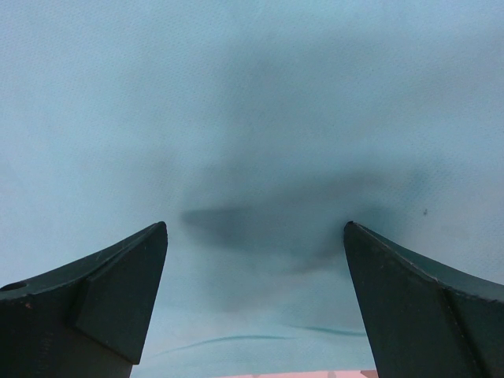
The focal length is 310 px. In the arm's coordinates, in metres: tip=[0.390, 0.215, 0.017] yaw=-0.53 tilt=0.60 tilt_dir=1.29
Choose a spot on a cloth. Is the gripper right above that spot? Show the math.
Cloth: at (256, 125)
Where the gripper would land: (258, 224)
Gap right in the picture ≈ -0.001 m
Gap up in the picture ≈ 0.049 m
Picture right, in the arm's axes = (cos(yaw), sin(yaw)) = (cos(-0.53), sin(-0.53)) = (0.863, -0.506)
Picture up, in the arm's axes = (-sin(yaw), cos(yaw)) = (0.506, 0.863)
Move = gap right × picture right + gap up × picture up = -0.001 × (0.863, -0.506) + 0.049 × (0.506, 0.863) = (0.024, 0.043) m
New position = tip + move = (0.390, 0.215) + (0.024, 0.043) = (0.414, 0.258) m
Distance to move = √(0.024² + 0.043²) = 0.049 m
Lined up (within 0.02 m)? 0.049 ≥ 0.02, so no
